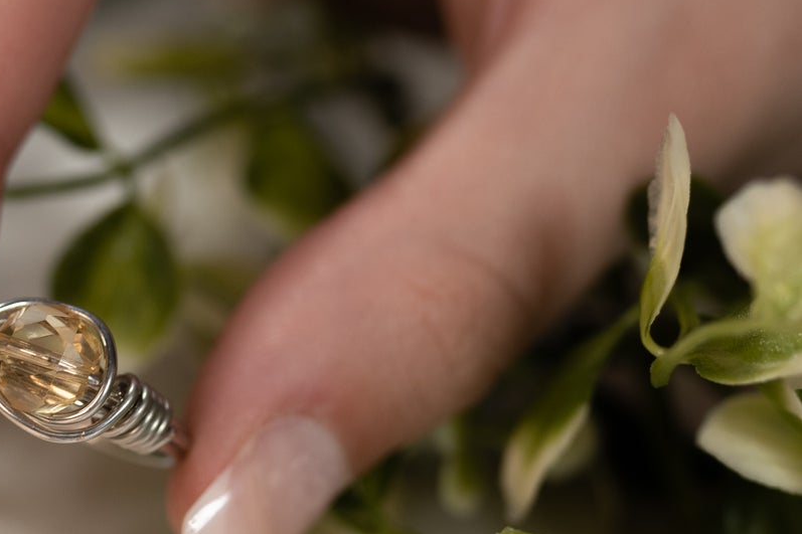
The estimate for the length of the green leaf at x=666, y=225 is 1.7 centimeters.
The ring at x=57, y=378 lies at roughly 19.3 centimeters from the camera.
